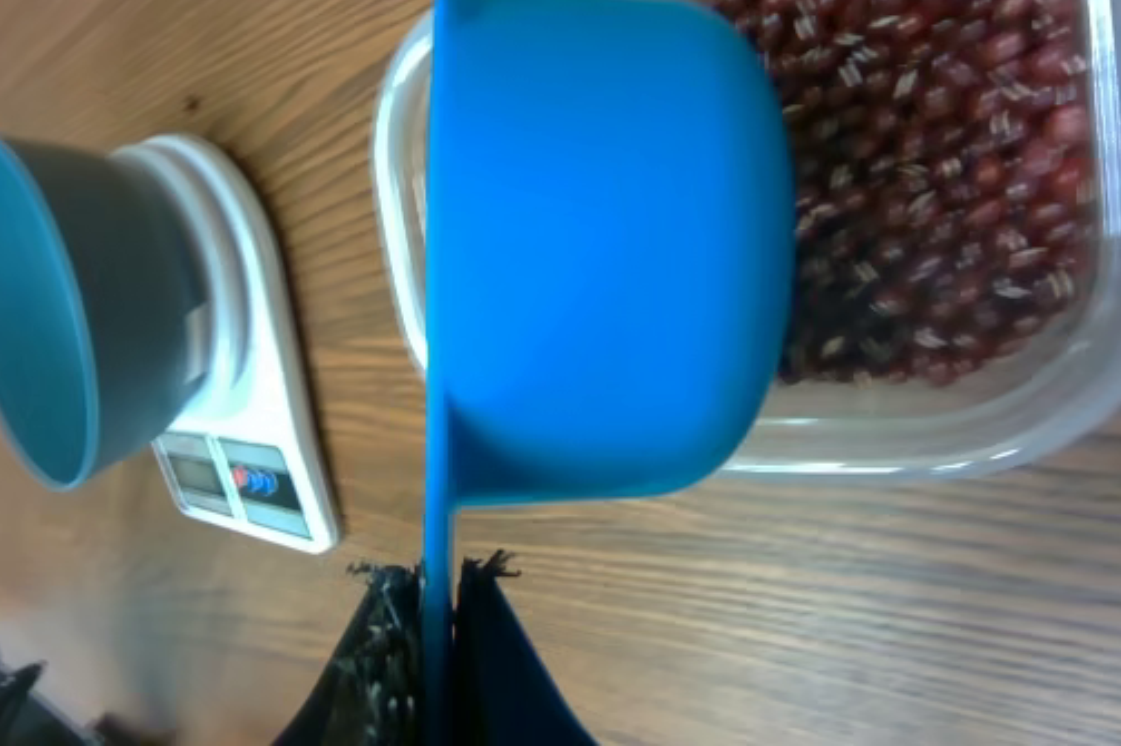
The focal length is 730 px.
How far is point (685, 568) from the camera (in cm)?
24.6
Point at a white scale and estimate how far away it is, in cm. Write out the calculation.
Location: (235, 448)
Opposite edges: (171, 133), (255, 534)
Span in the image = √((255 - 171)² + (534 - 133)²) = 410 px
Physical span ≈ 21.8 cm
Depth = focal length · physical span / span in the image = 730 · 21.8 / 410 = 38.8 cm
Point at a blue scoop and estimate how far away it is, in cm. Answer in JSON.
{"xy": [611, 174], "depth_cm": 9.3}
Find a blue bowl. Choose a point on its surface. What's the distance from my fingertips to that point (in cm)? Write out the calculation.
Where the fingertips would meet: at (453, 607), depth ≈ 9.5 cm
Blue bowl: at (72, 277), depth ≈ 27.2 cm
Ahead = object depth - fingertip depth = 27.2 - 9.5 = 17.7 cm
Right of the fingertips ≈ -14.4 cm
Down from the fingertips ≈ -5.9 cm
Total distance = √(ahead² + right² + down²) = √(17.7² + (-14.4)² + (-5.9)²) = 23.6 cm
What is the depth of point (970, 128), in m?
0.14
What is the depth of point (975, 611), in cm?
19.0
